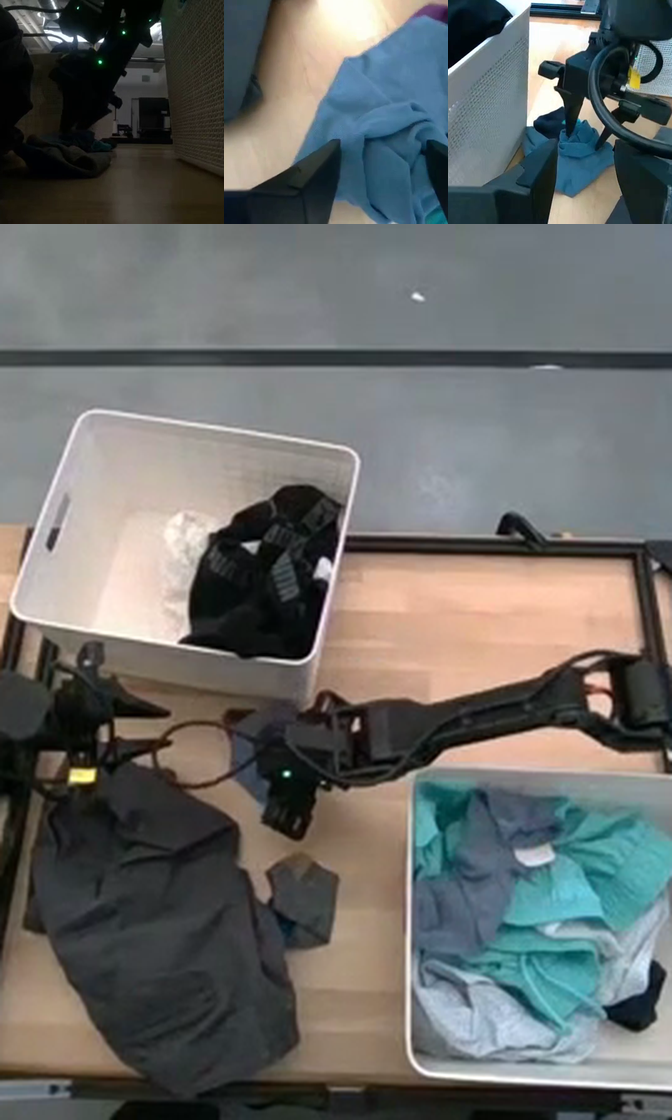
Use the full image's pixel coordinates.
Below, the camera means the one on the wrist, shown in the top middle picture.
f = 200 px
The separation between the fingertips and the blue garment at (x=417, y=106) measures 3 centimeters.
